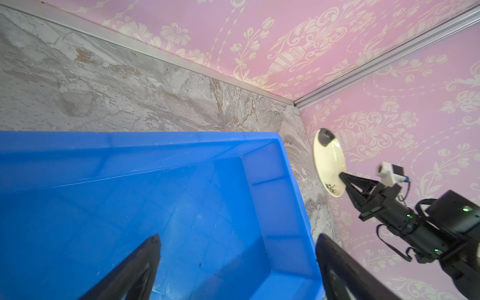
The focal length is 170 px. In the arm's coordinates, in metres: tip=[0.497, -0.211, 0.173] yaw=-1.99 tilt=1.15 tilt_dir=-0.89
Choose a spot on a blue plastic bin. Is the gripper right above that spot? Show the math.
Blue plastic bin: at (94, 191)
Where the gripper would land: (143, 242)
Gap right in the picture ≈ -0.058 m
Gap up in the picture ≈ 0.044 m
Picture right, in the arm's axes = (cos(yaw), sin(yaw)) = (cos(-1.99), sin(-1.99)) = (-0.407, -0.913)
Picture up, in the arm's axes = (-sin(yaw), cos(yaw)) = (0.913, -0.407)
Move = gap right · picture right + gap up · picture up = -0.058 · (-0.407, -0.913) + 0.044 · (0.913, -0.407) = (0.064, 0.035) m
Target = tip + move = (0.497, -0.211) + (0.064, 0.035) = (0.561, -0.176) m
Length of the move = √(0.064² + 0.035²) = 0.073 m
Lined up (within 0.02 m)? 0.073 ≥ 0.02, so no
